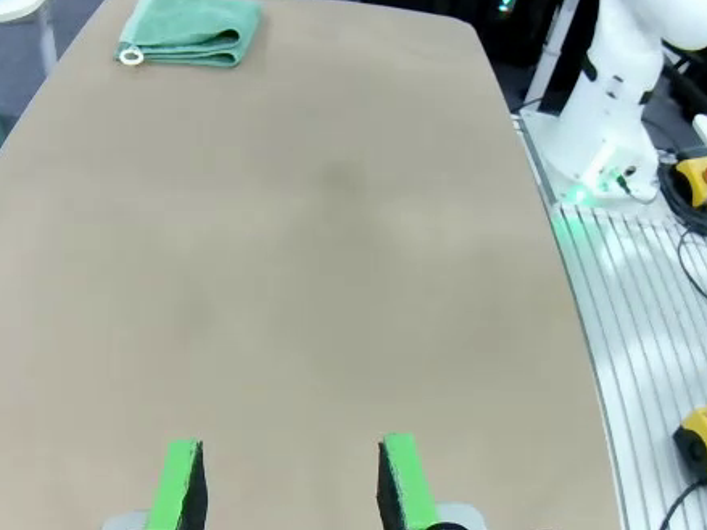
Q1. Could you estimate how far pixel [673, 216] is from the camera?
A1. Around 90.3 cm.

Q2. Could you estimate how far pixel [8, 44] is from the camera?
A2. Around 233.6 cm.

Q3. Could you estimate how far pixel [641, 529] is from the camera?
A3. Around 53.4 cm.

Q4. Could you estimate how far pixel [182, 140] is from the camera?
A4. Around 59.5 cm.

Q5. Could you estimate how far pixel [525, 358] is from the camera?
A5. Around 48.1 cm.

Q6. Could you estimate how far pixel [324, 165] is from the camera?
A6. Around 60.2 cm.

